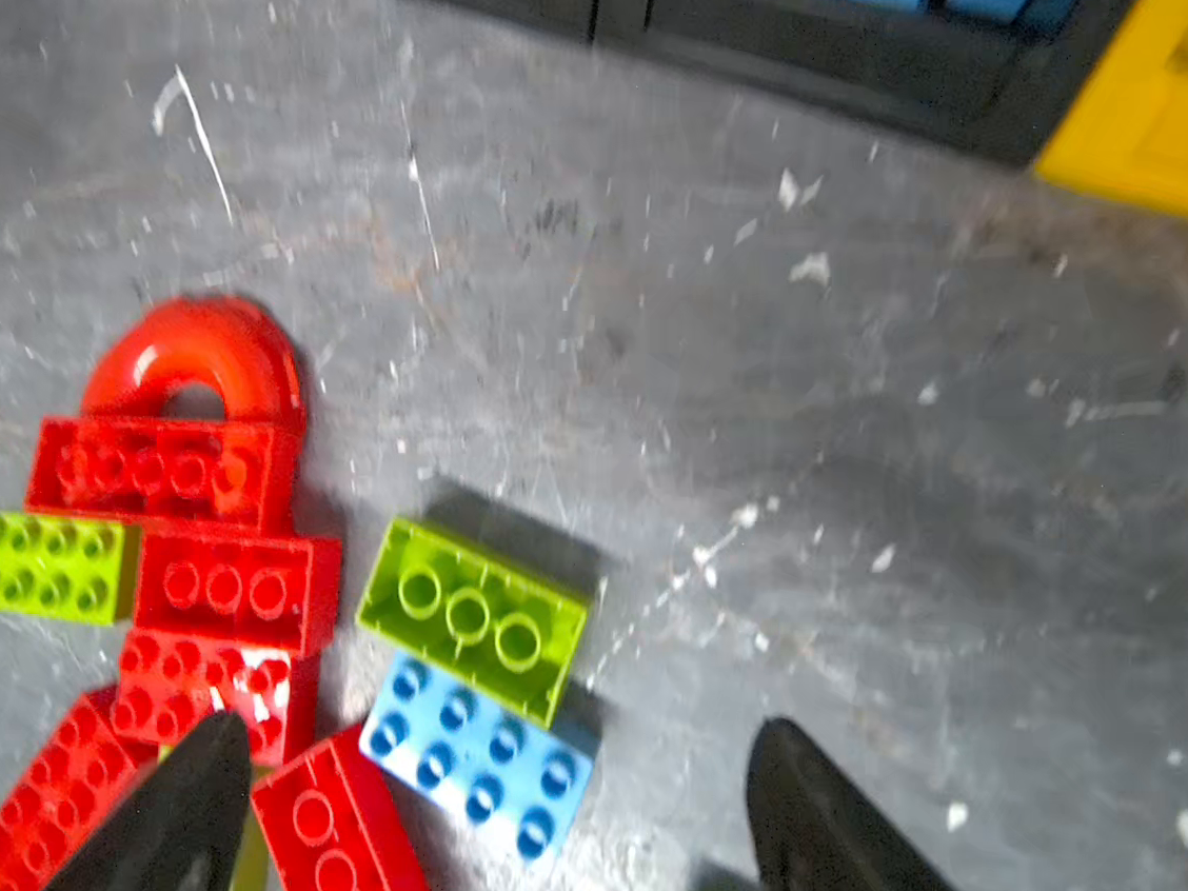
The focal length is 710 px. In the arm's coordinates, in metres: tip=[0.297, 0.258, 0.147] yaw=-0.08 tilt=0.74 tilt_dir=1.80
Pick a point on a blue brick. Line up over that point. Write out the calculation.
Blue brick: at (479, 753)
Going straight down, the gripper lands at: (607, 619)
Gap right in the picture ≈ -0.035 m
Gap up in the picture ≈ -0.033 m
Picture right, in the arm's axes = (cos(yaw), sin(yaw)) = (cos(-0.08), sin(-0.08)) = (0.997, -0.080)
Picture up, in the arm's axes = (-sin(yaw), cos(yaw)) = (0.080, 0.997)
Move = gap right * picture right + gap up * picture up = -0.035 * (0.997, -0.080) + (-0.033) * (0.080, 0.997) = (-0.038, -0.030) m
New position = tip + move = (0.297, 0.258) + (-0.038, -0.030) = (0.259, 0.228) m
Length of the move = sqrt((-0.038)^2 + (-0.030)^2) = 0.048 m
Lined up already (within 0.02 m)? 0.048 >= 0.02, so no
